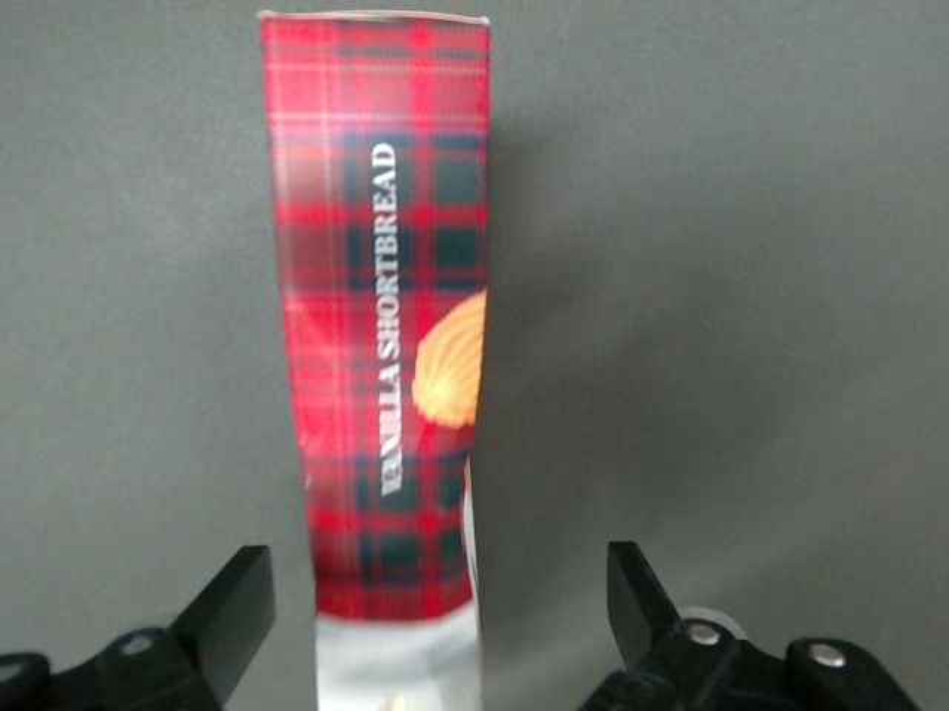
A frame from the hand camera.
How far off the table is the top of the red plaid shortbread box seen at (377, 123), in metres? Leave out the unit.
0.104

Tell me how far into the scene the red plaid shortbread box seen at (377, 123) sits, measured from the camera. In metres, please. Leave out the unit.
0.102

